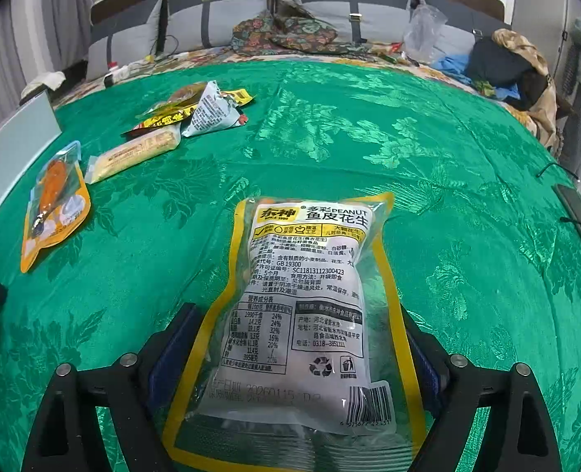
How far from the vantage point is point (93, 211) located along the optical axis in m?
0.168

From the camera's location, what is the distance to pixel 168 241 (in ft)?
0.483

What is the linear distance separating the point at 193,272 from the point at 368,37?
1.195m

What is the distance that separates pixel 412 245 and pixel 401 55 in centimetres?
100.9

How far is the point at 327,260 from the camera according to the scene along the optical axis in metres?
0.108

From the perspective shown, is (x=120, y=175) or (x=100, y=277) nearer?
(x=100, y=277)

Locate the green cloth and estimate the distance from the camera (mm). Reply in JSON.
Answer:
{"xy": [417, 151], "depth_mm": 208}

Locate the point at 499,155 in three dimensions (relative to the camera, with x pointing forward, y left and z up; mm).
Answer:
(221, -257, 99)

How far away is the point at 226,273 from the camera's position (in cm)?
13.4

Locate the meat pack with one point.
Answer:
[54,209]

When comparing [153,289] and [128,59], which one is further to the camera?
[128,59]

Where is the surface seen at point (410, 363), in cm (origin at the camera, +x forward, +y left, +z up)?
(7.9, -4.5, -4.8)

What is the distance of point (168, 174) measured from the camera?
191 mm

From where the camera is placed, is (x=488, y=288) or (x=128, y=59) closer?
(x=488, y=288)

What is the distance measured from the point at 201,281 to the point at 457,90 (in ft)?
1.834

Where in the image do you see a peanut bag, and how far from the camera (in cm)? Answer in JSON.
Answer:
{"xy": [302, 296], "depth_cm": 9.7}

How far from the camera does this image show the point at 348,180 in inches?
7.06

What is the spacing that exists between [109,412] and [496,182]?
0.346 metres

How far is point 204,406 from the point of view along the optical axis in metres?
0.070

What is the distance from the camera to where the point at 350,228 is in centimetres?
12.1
